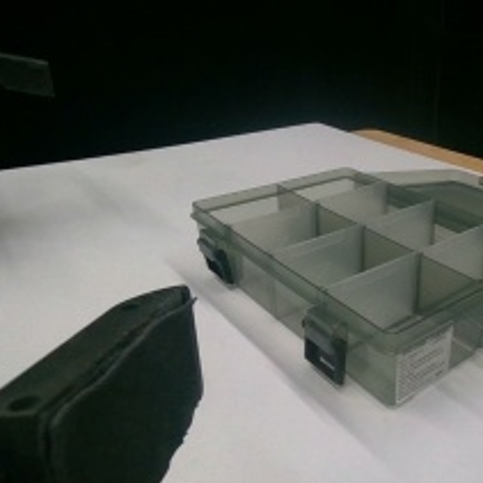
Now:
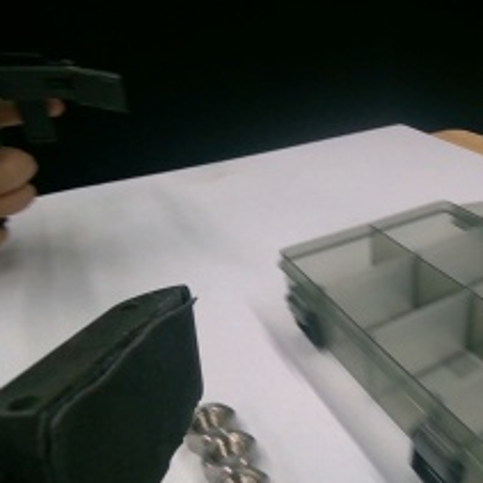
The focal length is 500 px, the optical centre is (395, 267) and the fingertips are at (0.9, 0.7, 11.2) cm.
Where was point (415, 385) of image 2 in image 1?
[305, 285]
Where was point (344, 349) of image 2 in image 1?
[249, 278]
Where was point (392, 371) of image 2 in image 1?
[287, 279]
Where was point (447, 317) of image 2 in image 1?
[340, 244]
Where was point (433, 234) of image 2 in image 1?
[334, 191]
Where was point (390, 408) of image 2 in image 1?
[290, 322]
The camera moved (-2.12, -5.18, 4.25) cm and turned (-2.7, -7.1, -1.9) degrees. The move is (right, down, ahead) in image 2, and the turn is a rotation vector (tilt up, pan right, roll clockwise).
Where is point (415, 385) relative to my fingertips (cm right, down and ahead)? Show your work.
In image 1: (305, 285)
Lens distortion: small
With the camera's turn undone = (305, 285) rotated by (2.7, 7.1, 1.9) degrees = (368, 259)
Disparity in y = 259 − 385 = -126 px
Pixels from centre = 259 − 267 = -8 px
Depth = (focal length × move down − pixels from centre × move ahead) ÷ disparity = (500 × (-5.18) − (-8) × 4.25) ÷ (-126) = (-2590 − (-34)) ÷ (-126) = -2556 ÷ (-126) = 20.3 cm
Right of the camera = (x − centre x) × depth ÷ focal length = (415 − 395) × 20.3 ÷ 500 = 0.8 cm
Down from the camera = (y − centre y) × depth ÷ focal length = (385 − 267) × 20.3 ÷ 500 = 4.8 cm
Offset = (right, down, depth) − fingertips = (0.8, 4.8, 20.3) − (0.9, 0.7, 11.2) = (-0.1, 4.1, 9.1) cm
Between the fingers? no
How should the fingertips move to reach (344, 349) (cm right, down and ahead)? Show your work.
In image 1: (249, 278)
Lens distortion: small
With the camera's turn undone = (249, 278) rotated by (2.7, 7.1, 1.9) degrees = (314, 251)
Disparity in y = 251 − 349 = -98 px
Pixels from centre = 251 − 267 = -16 px
Depth = (focal length × move down − pixels from centre × move ahead) ÷ disparity = (500 × (-5.18) − (-16) × 4.25) ÷ (-98) = (-2590 − (-68)) ÷ (-98) = -2522 ÷ (-98) = 25.7 cm
Right of the camera = (x − centre x) × depth ÷ focal length = (344 − 395) × 25.7 ÷ 500 = -2.6 cm
Down from the camera = (y − centre y) × depth ÷ focal length = (349 − 267) × 25.7 ÷ 500 = 4.2 cm
Offset = (right, down, depth) − fingertips = (-2.6, 4.2, 25.7) − (0.9, 0.7, 11.2) = (-3.5, 3.5, 14.5) cm
Between the fingers? no
